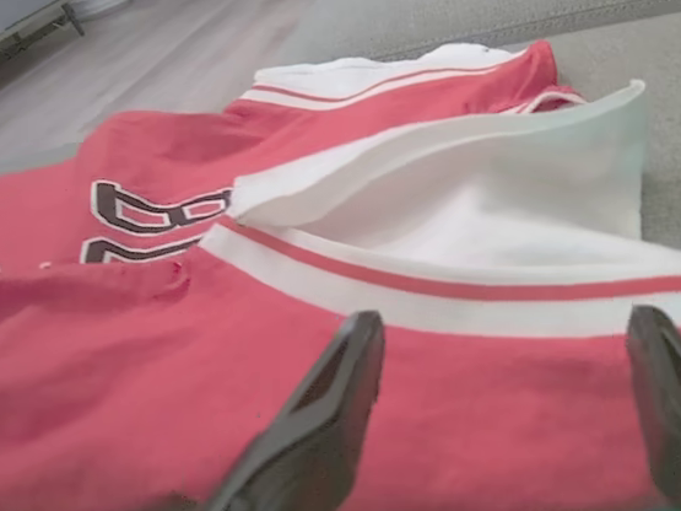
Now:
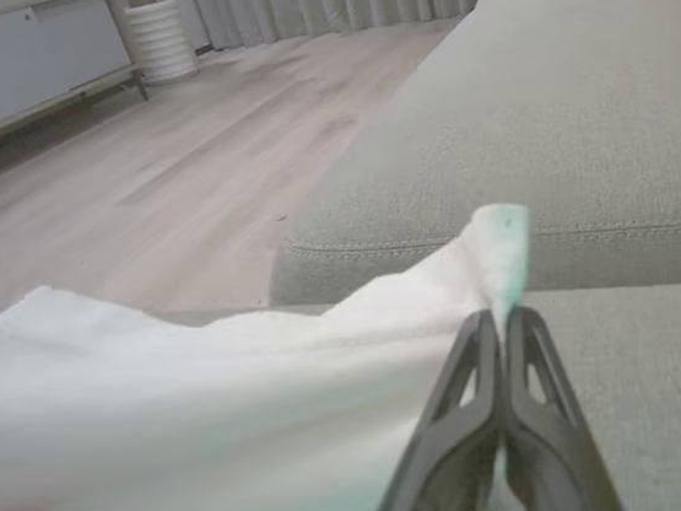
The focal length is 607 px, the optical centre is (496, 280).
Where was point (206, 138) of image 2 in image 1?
[155, 60]
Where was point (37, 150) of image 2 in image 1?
out of view
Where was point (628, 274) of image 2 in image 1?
hidden
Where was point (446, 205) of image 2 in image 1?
[418, 17]
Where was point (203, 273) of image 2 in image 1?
hidden
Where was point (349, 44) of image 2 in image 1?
out of view
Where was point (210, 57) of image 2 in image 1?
out of view
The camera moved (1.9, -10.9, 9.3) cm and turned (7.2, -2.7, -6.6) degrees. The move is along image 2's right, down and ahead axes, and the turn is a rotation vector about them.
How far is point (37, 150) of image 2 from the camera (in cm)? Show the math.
Match in image 1: out of view, so can't triangulate
Estimated depth: about 223.7 cm
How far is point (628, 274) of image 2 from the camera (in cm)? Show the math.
Match in image 1: hidden, so can't triangulate
Estimated depth: about 41.5 cm
